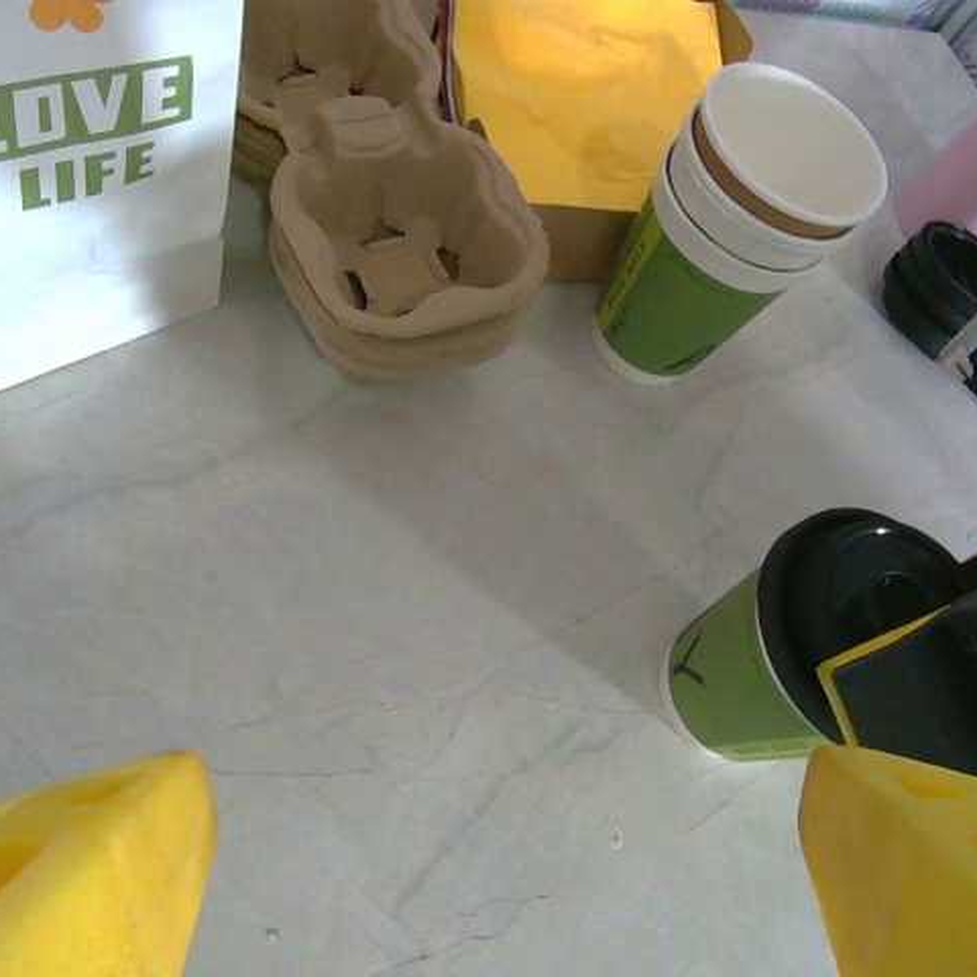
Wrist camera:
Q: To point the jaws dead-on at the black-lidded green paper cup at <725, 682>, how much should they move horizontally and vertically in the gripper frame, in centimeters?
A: Aligning the claw with the black-lidded green paper cup at <725, 682> in the tool frame takes 8.6cm to the right and 12.7cm down.
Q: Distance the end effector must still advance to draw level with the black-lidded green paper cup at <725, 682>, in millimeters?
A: The black-lidded green paper cup at <725, 682> is 174mm ahead.
